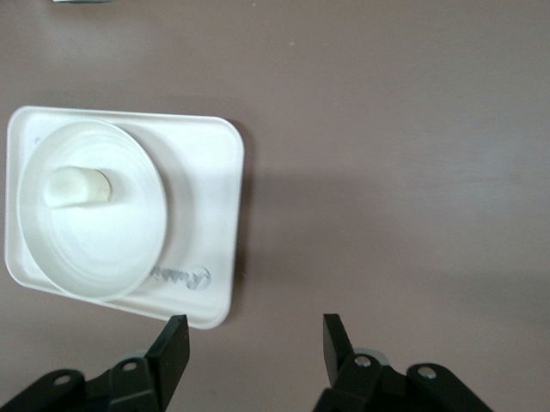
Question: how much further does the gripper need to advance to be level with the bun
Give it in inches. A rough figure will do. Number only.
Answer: 7

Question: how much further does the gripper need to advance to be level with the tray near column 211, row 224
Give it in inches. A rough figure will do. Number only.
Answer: 7

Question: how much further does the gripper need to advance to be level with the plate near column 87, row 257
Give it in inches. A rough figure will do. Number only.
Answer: 9

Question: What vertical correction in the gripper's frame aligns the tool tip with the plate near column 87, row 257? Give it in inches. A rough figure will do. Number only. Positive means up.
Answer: -1

